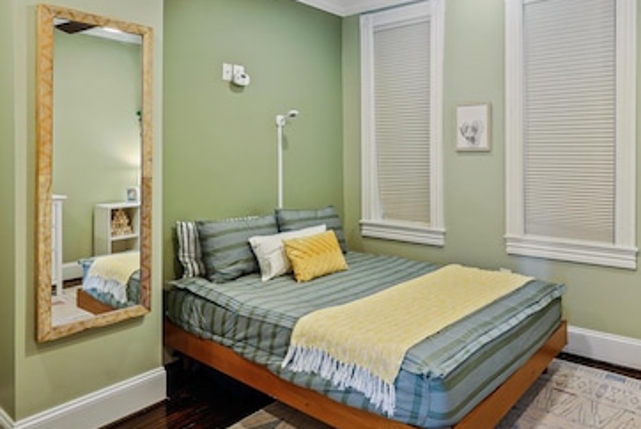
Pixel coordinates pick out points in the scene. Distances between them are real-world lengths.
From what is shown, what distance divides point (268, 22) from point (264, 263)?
1939 millimetres

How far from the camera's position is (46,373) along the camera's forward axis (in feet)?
8.60

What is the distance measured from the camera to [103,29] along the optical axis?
8.48ft

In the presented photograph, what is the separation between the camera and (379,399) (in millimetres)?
2106

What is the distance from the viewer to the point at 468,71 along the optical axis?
363 centimetres

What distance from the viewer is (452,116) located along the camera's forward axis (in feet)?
12.4

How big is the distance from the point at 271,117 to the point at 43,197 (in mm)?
1891

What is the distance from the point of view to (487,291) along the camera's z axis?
2800 mm

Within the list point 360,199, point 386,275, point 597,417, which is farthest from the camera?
point 360,199

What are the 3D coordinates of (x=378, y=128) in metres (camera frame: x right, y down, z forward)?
(0.55, -0.80, 4.35)

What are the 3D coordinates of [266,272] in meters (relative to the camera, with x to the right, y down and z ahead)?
(-0.33, 0.36, 3.34)

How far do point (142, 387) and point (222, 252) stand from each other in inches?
34.0

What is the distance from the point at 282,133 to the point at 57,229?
1.93 metres

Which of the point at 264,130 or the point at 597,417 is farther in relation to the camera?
the point at 264,130

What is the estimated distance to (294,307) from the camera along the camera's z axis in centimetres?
273

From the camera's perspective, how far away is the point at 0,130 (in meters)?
2.55

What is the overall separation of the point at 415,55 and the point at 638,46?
1743mm

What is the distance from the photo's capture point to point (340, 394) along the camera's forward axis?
227cm

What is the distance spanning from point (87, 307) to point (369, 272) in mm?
1709

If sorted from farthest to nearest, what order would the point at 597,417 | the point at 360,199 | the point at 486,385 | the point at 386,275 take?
the point at 360,199 → the point at 386,275 → the point at 597,417 → the point at 486,385

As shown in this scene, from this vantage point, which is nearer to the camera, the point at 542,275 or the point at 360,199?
the point at 542,275

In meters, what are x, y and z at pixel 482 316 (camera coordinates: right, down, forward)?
(0.84, 0.51, 2.45)

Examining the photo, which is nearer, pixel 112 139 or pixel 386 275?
pixel 112 139
